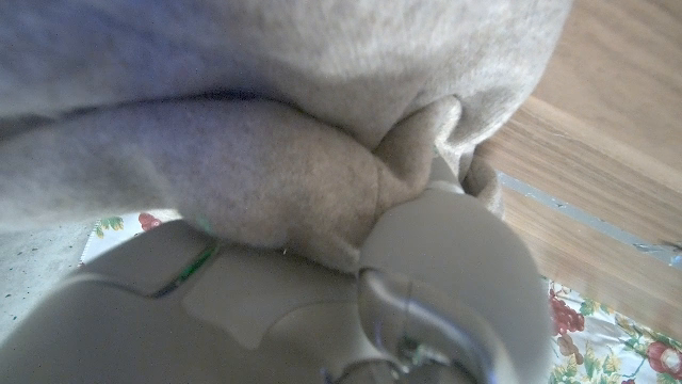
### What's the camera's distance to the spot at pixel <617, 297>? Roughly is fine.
~26 centimetres.

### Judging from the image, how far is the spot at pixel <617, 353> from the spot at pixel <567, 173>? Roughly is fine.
~60 centimetres.

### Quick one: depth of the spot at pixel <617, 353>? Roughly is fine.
~46 centimetres.

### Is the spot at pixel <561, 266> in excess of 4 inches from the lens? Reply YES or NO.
YES.

